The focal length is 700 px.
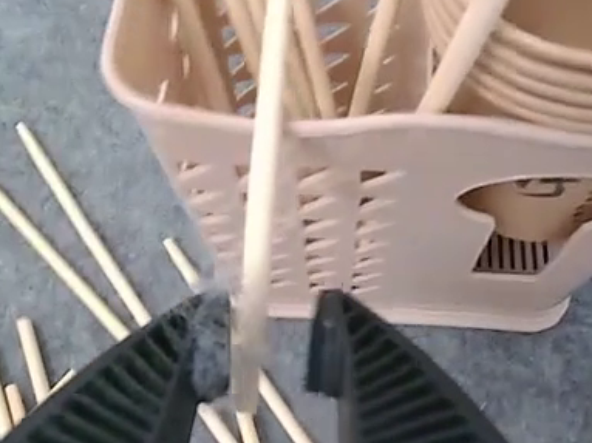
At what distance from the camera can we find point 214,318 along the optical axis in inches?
4.63

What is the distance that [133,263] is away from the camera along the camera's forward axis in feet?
0.99

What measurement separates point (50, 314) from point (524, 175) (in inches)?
8.29

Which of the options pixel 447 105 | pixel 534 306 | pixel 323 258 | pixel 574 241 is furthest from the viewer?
pixel 534 306

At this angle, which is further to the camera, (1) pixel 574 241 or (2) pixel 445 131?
(1) pixel 574 241

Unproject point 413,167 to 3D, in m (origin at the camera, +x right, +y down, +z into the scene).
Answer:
(0.027, -0.013, 0.161)

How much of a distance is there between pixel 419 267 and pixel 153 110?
11.5cm

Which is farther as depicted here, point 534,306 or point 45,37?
point 45,37

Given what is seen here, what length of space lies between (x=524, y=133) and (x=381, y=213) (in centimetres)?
5.4

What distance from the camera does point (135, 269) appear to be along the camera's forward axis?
0.30 meters

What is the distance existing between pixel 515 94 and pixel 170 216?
19.5 cm

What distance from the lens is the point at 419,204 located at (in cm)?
18.2

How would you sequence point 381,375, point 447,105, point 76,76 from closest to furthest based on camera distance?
point 381,375
point 447,105
point 76,76

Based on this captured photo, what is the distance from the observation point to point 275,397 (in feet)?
0.89

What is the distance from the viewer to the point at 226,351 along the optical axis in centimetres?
11.8

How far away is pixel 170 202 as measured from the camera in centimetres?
31.1

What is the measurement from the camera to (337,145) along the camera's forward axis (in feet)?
0.50

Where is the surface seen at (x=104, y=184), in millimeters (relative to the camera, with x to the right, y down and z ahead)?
(-88, -17, 316)

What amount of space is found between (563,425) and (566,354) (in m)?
0.03

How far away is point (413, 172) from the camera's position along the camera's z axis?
164mm

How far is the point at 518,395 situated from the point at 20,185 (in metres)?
0.23

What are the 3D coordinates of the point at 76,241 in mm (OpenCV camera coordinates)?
(-97, 9, 306)

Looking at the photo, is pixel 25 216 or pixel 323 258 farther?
pixel 25 216
